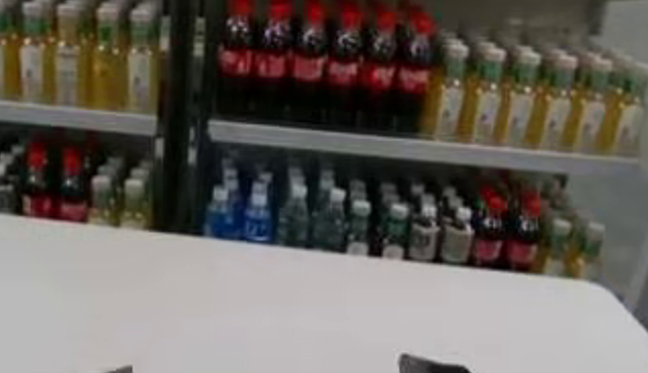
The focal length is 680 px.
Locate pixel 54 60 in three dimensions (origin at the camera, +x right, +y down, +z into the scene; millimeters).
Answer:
(-543, -253, 1324)

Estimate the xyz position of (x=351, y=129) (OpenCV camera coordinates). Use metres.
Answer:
(0.052, -0.115, 1.410)

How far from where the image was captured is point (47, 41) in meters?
1.317

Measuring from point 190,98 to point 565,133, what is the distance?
0.770 m

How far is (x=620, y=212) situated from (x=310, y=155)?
2.312 feet

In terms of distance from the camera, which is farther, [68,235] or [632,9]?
[632,9]

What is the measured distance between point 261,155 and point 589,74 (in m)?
0.724

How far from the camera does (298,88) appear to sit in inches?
54.76

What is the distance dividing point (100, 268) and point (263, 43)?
845 mm

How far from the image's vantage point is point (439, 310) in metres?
0.611

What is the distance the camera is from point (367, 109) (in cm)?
141.8

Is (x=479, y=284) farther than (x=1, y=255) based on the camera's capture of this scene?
Yes

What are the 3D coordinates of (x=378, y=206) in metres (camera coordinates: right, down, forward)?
(0.113, 0.047, 1.499)

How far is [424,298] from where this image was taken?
2.073 feet

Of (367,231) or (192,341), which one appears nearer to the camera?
(192,341)

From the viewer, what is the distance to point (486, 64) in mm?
1390

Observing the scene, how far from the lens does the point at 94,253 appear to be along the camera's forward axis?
61.6cm

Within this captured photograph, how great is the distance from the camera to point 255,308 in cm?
56.7

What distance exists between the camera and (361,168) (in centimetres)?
165.6

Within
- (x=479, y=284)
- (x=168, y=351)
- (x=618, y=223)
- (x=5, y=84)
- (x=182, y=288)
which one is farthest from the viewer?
(x=618, y=223)

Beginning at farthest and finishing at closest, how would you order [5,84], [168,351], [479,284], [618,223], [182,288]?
1. [618,223]
2. [5,84]
3. [479,284]
4. [182,288]
5. [168,351]

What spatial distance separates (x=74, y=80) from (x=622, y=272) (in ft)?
4.058

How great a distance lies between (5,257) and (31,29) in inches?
34.19
